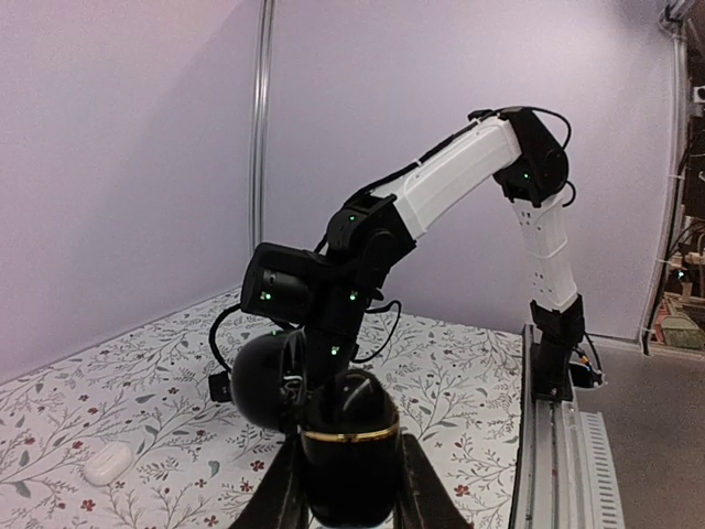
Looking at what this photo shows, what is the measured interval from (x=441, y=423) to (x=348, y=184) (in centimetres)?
61.3

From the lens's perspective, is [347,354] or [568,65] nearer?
[347,354]

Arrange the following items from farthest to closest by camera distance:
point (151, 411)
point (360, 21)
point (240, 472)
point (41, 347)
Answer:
point (360, 21)
point (41, 347)
point (151, 411)
point (240, 472)

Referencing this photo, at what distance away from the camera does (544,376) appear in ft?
1.794

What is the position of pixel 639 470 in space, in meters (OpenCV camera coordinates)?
(0.366, 0.265, 0.323)

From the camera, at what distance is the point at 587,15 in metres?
0.582

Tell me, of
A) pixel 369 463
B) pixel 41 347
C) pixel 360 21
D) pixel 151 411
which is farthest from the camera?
pixel 360 21

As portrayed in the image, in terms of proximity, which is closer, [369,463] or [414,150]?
[369,463]

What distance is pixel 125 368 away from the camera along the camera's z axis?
1.716ft

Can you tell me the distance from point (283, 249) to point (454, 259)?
56.9 cm

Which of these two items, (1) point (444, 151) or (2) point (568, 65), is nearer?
(1) point (444, 151)

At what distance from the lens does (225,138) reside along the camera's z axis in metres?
0.870

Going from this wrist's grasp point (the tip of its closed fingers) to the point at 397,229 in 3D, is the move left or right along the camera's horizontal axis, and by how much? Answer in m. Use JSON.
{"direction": "right", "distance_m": 0.045}

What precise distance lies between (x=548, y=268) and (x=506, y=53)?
50.9 cm

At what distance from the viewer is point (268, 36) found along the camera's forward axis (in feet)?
2.955

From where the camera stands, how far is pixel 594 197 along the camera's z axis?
2.206 ft

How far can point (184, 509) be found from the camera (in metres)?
0.291

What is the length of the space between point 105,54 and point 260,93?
473 mm

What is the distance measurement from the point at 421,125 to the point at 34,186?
78.2cm

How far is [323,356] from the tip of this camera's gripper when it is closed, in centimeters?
26.9

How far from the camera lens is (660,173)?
593mm

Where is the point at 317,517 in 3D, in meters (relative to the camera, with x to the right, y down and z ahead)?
(-0.006, 0.049, 0.060)

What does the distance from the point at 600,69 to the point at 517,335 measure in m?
0.606

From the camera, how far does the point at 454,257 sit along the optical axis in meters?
0.829

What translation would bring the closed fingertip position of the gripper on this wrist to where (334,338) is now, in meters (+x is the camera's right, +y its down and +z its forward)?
(-0.015, 0.025, 0.265)

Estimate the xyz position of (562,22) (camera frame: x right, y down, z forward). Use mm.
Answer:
(462, -513, 612)

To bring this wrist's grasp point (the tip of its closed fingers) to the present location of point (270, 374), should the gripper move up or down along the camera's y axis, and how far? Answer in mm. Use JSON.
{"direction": "up", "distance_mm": 23}
